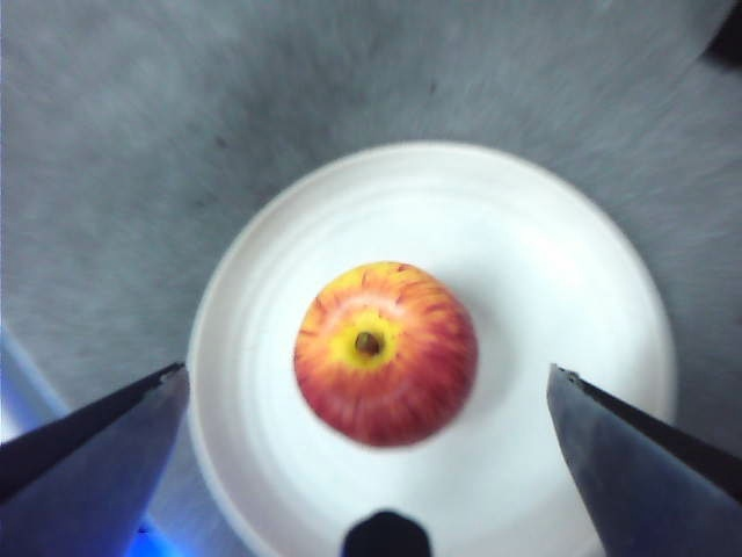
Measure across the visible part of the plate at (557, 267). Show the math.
Real span ≈ 21.6 cm
Edge pixels: (189, 349), (674, 349)
Span in pixels = 674 - 189 = 485 px
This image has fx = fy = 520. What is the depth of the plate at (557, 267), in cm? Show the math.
Distance = focal length · real span / span in pixels = 520 · 21.6 / 485 = 23.2 cm
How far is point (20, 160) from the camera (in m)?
0.309
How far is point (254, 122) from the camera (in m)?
0.296
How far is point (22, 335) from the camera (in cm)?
27.4
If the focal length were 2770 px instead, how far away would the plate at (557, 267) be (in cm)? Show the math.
Distance = focal length · real span / span in pixels = 2770 · 21.6 / 485 = 123.4 cm
